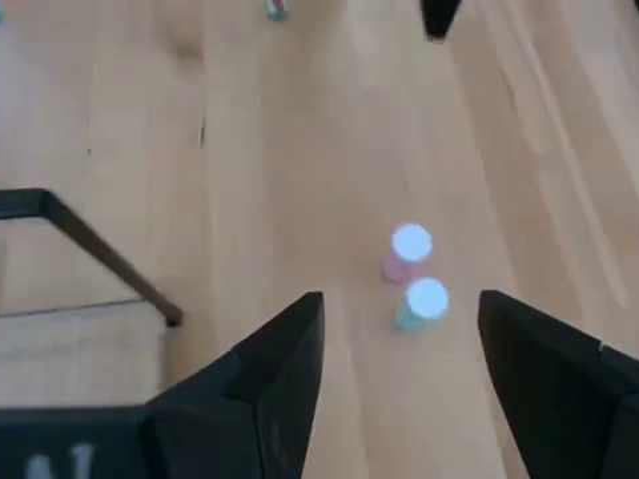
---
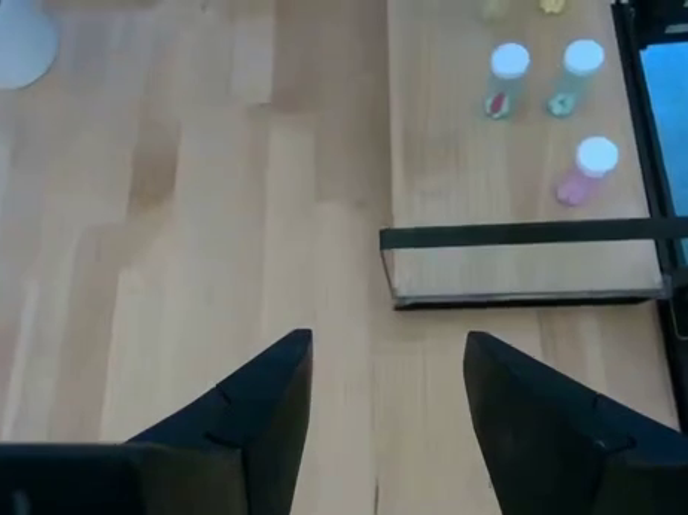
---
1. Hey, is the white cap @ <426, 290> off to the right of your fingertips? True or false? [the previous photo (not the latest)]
true
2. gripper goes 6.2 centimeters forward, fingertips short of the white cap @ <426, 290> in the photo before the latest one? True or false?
true
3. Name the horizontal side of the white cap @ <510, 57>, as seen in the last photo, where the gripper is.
left
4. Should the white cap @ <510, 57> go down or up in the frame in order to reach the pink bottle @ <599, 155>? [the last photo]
down
